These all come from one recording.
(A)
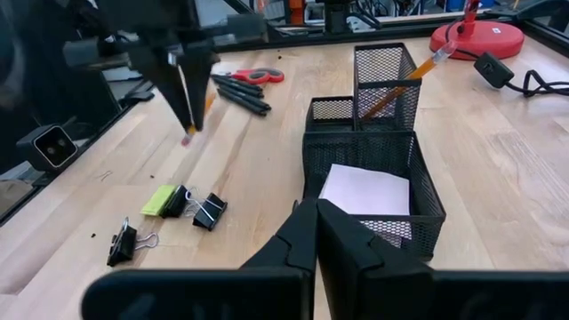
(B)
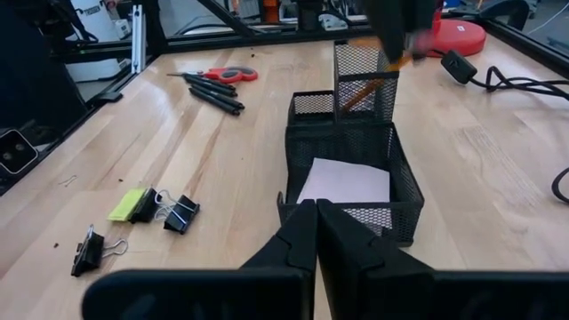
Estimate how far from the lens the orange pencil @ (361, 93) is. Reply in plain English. 10.1 inches from the camera.
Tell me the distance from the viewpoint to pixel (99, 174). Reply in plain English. Its depth is about 13.6 inches.
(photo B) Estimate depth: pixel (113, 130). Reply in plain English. Somewhere near 16.8 inches.
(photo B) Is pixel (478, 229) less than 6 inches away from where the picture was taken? No.
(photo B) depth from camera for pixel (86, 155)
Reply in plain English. The depth is 14.9 inches.
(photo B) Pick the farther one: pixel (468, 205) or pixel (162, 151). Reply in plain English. Pixel (162, 151) is the more distant one.
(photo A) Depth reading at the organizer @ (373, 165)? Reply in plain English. Roughly 11.4 inches from the viewpoint.
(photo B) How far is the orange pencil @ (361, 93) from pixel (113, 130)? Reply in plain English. Around 14.5 inches.
